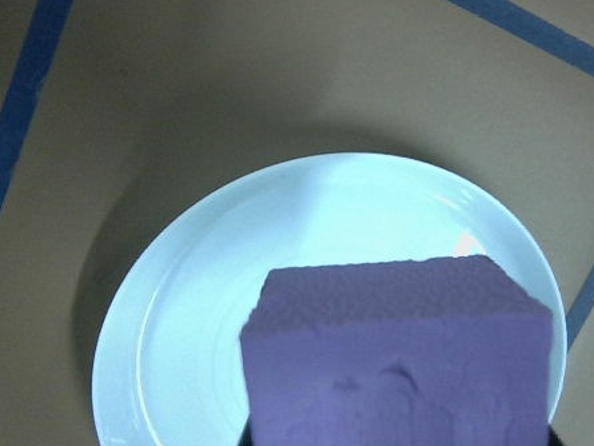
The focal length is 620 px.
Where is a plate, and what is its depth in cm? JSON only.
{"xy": [168, 378], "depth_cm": 26.5}
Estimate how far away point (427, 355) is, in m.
0.121
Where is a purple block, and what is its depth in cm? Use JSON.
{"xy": [397, 374], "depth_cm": 12.2}
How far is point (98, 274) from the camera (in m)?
0.250
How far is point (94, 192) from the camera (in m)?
0.240
